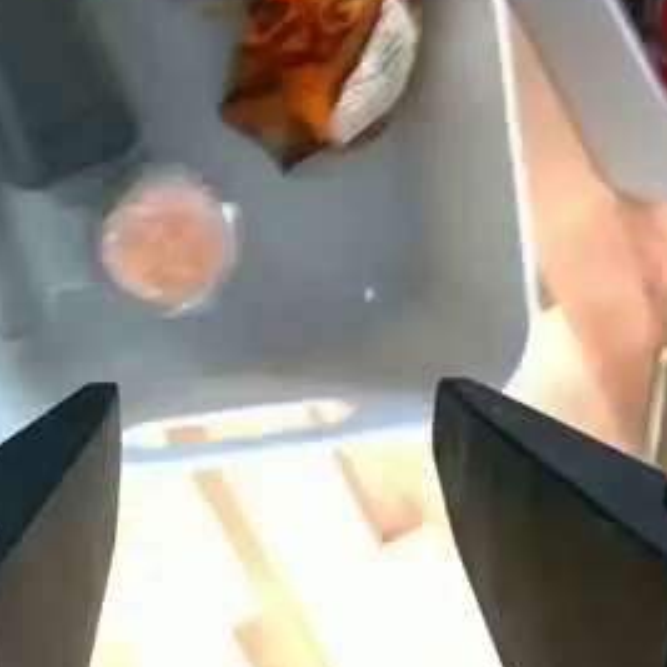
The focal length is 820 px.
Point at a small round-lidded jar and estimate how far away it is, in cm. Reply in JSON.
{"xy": [171, 241], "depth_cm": 20.5}
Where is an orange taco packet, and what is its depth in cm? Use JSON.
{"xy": [326, 23], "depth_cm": 19.7}
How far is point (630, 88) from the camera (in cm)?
21.5
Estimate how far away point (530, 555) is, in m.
0.082
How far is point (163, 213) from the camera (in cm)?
20.3
